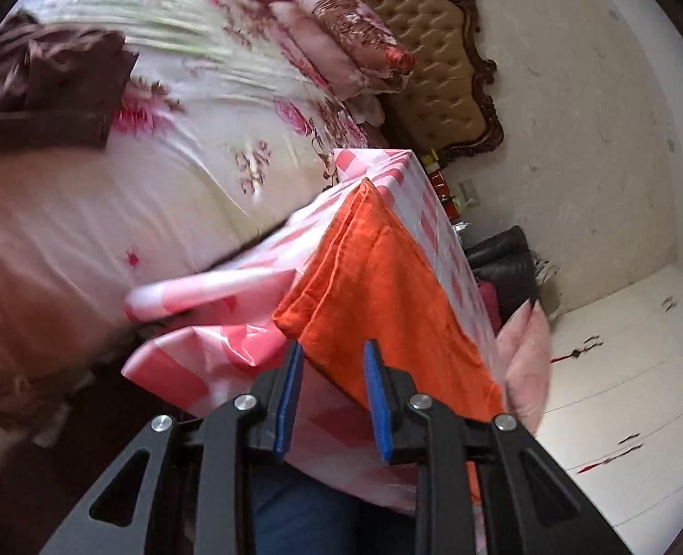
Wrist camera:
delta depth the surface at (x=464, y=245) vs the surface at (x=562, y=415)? ~23.9 inches
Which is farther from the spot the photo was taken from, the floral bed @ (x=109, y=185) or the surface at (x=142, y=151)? the surface at (x=142, y=151)
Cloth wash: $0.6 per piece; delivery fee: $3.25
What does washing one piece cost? $0.6 per piece
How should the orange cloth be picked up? Pinch a folded edge gently and lift it slowly so it stays folded.
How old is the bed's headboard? I can't tell its age from a photo.
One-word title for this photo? Bedroom
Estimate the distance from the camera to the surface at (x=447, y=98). ~49.5 inches
